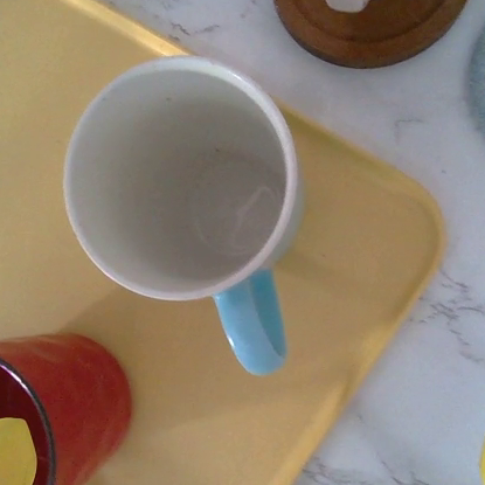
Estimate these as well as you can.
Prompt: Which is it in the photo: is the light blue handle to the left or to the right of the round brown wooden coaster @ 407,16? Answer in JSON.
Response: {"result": "left"}

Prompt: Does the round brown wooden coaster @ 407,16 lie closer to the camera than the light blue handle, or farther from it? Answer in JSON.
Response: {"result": "farther"}

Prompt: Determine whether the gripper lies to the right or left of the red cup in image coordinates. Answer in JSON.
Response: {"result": "right"}

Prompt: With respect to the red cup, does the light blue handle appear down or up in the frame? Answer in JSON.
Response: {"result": "up"}

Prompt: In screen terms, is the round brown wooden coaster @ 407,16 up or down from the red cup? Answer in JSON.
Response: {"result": "up"}

